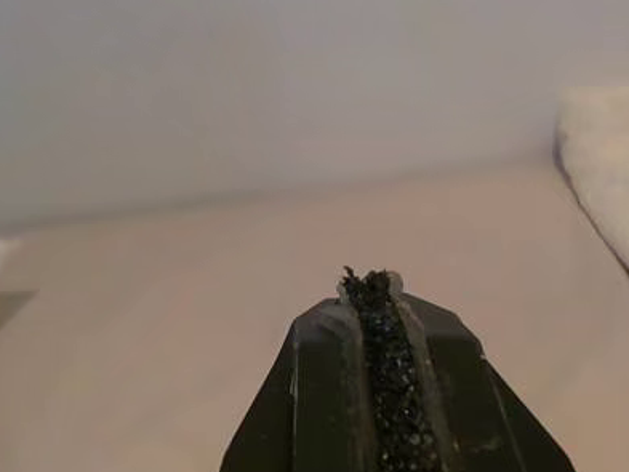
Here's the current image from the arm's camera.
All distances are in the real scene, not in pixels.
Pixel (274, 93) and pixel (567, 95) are 39.0 centimetres apart.
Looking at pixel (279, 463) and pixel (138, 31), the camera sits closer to pixel (279, 463).
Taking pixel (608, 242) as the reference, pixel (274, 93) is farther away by 22.2 centimetres.
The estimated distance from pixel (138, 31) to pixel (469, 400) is 88.5 centimetres.
